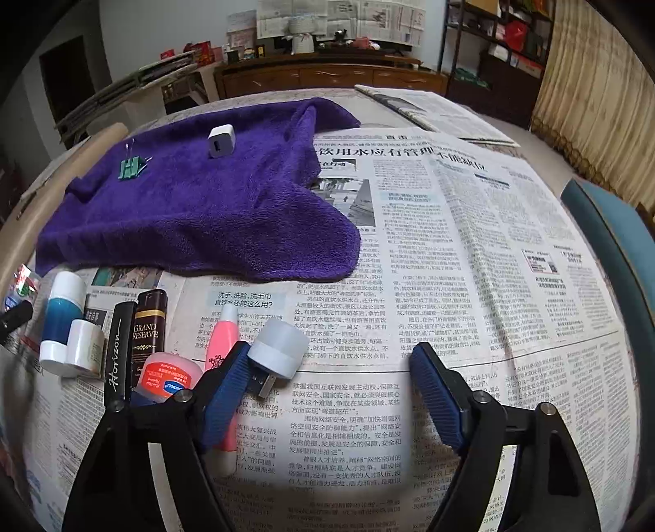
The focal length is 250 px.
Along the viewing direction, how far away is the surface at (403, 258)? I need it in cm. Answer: 15.3 cm
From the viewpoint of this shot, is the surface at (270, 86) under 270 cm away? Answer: yep
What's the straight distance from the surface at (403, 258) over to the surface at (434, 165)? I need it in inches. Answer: 4.8 in
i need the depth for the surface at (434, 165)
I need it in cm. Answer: 20.9 cm
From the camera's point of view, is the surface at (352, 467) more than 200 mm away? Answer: nope
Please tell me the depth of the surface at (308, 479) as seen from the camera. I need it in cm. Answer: 8.6 cm
